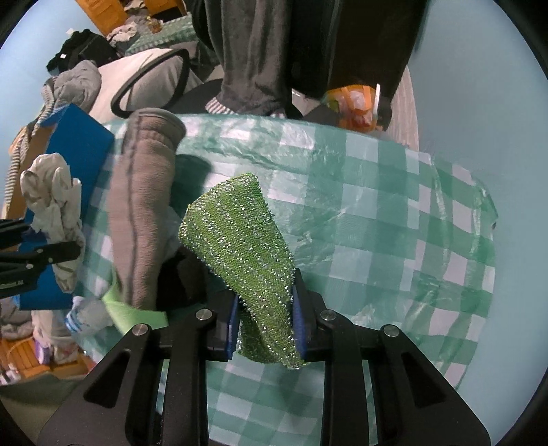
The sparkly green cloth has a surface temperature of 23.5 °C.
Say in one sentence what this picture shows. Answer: A black gripper is at a sparkly green cloth above a table with a green-checked cover, with a long grey-brown fuzzy item lying beside it.
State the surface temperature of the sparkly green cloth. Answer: 23.5 °C
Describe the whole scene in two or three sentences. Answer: A table with a green and white checked cover fills much of the view, with a sparkly green cloth at the black gripper in front and a long grey-brown fuzzy item to its left. At the left edge, another black gripper is by a crumpled whitish item, next to a blue box. Clothes and other soft things are piled beyond the table, and a plain pale surface is on the right.
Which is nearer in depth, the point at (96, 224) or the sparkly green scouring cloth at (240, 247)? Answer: The sparkly green scouring cloth at (240, 247).
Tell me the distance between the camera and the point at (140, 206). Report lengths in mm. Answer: 141 millimeters.
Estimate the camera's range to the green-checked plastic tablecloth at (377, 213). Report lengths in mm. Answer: 179 millimeters.
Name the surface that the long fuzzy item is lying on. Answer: A table with a checked cover
